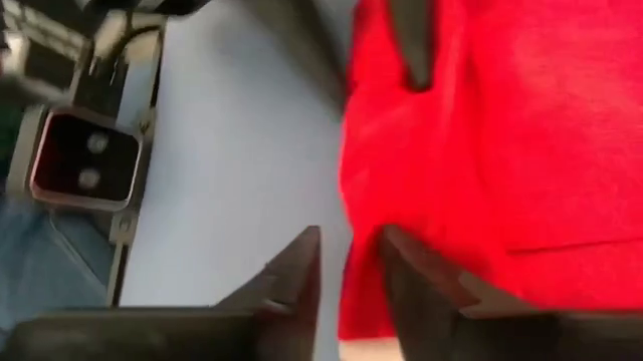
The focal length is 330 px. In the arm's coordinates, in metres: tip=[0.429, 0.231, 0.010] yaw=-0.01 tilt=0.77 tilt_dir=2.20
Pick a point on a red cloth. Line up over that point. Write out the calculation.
Red cloth: at (492, 160)
Spot straight below the gripper: (354, 236)
Error right in the image ≈ 0.044 m
Error up in the image ≈ 0.025 m
Image right, in the arm's axes = (cos(yaw), sin(yaw)) = (cos(-0.01), sin(-0.01)) = (1.000, -0.010)
Image up, in the arm's axes = (-sin(yaw), cos(yaw)) = (0.010, 1.000)
Move = error right × image right + error up × image up = 0.044 × (1.000, -0.010) + 0.025 × (0.010, 1.000) = (0.044, 0.025) m
Goal = tip + move = (0.429, 0.231) + (0.044, 0.025) = (0.473, 0.256) m
Length of the move = √(0.044² + 0.025²) = 0.051 m
Lined up to begin with (within 0.02 m)? 0.051 ≥ 0.02, so no
